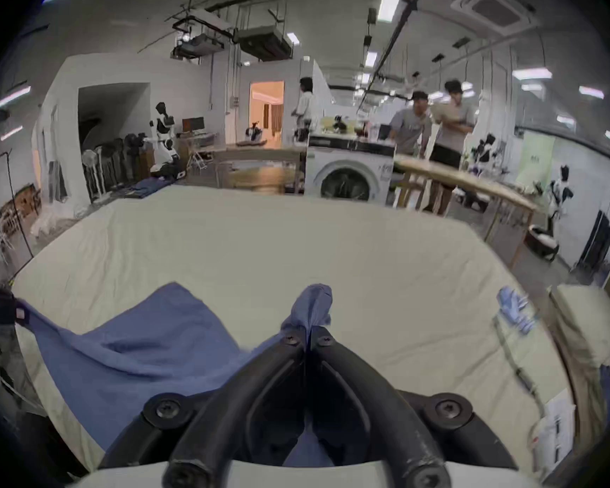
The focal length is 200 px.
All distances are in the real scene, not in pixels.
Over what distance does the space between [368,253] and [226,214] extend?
0.532 metres

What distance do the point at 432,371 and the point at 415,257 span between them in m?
0.367

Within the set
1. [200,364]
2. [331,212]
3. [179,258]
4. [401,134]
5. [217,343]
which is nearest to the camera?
[200,364]

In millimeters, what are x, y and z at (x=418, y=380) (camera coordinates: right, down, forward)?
(187, 228, 247)

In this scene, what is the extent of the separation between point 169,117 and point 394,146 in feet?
12.525

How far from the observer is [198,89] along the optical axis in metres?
4.120

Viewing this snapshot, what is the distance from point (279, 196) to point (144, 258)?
2.108 feet

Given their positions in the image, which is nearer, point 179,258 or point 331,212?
point 179,258

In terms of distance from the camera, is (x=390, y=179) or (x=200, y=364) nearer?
(x=200, y=364)

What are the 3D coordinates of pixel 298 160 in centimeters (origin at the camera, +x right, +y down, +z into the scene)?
(-5.2, -62.1, 141.4)

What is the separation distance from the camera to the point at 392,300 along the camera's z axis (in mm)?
409

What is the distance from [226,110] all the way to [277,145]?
498.7 centimetres

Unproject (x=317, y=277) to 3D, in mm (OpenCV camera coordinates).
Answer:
(28, 78, 463)

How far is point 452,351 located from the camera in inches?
11.18

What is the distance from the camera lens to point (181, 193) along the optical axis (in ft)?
3.052

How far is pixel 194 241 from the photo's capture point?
55.3cm

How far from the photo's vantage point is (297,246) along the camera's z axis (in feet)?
1.874

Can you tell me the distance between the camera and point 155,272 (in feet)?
1.370

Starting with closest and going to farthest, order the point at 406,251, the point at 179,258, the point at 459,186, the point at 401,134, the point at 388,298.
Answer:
the point at 388,298 → the point at 179,258 → the point at 406,251 → the point at 459,186 → the point at 401,134

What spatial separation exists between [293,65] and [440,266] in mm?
6636

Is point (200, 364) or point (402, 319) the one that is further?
point (402, 319)

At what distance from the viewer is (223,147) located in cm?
137.9

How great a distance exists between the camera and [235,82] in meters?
4.604
